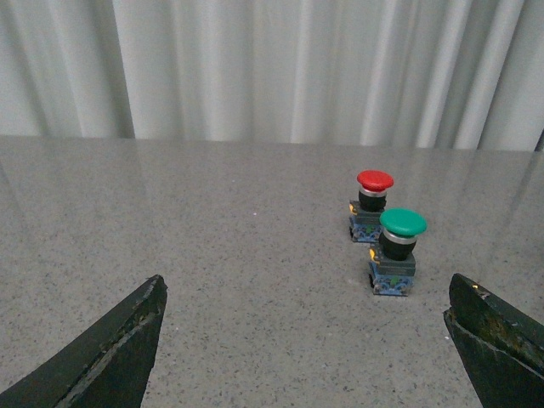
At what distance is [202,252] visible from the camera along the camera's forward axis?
1.166 ft

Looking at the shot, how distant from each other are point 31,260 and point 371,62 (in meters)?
0.598

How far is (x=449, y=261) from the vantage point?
35.0cm

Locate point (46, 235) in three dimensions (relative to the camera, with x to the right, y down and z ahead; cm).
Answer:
(-25.2, 3.0, 37.6)

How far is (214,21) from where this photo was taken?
574mm

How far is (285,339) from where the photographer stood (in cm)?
26.0

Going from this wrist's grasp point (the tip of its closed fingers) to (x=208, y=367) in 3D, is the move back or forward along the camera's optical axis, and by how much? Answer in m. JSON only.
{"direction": "forward", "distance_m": 0.136}

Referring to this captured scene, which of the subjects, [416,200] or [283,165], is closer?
[416,200]

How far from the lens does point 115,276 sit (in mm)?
318

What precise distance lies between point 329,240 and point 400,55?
42.3 cm

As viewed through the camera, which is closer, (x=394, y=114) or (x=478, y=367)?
(x=478, y=367)

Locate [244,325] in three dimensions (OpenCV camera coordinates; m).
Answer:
(-0.022, 0.093, 0.270)

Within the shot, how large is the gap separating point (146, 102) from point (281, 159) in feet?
0.959

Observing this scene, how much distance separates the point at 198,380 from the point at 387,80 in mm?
590

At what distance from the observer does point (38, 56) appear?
0.625 m

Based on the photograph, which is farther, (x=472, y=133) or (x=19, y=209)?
(x=472, y=133)

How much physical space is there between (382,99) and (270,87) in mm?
214

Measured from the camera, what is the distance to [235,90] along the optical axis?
643 mm

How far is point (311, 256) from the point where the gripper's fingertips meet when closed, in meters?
0.255

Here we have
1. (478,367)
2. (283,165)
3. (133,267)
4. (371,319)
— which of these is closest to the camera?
(478,367)

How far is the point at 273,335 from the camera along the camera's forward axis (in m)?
0.263

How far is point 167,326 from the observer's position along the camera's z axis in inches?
10.55

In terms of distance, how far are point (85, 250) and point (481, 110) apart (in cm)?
70.4

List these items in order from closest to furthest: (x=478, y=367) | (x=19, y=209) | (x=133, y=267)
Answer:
(x=478, y=367)
(x=133, y=267)
(x=19, y=209)

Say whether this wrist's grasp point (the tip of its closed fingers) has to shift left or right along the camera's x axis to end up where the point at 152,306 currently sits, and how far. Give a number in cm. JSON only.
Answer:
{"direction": "left", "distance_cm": 4.0}

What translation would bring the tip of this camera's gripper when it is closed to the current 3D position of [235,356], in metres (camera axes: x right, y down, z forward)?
(-0.035, 0.086, 0.144)

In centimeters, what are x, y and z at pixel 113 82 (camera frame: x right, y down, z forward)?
(-31.1, -24.8, 66.3)
